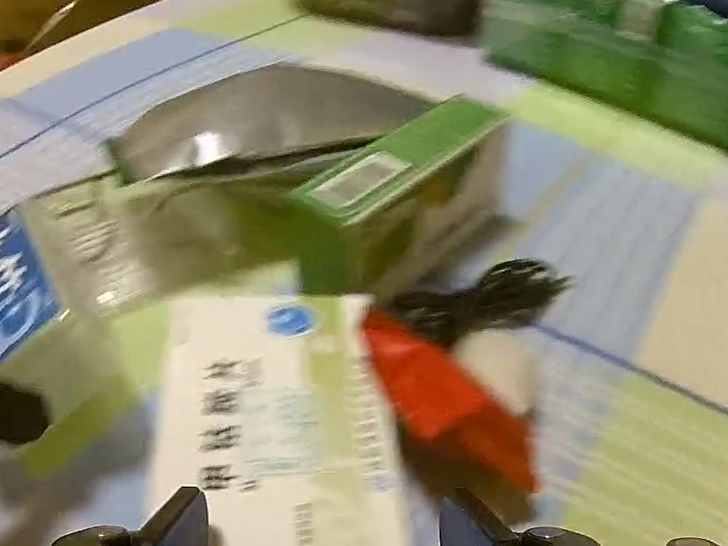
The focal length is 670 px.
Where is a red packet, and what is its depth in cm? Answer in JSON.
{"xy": [440, 404], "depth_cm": 18.8}
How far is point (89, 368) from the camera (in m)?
0.19
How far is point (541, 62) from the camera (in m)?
0.44
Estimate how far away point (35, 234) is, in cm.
20.3
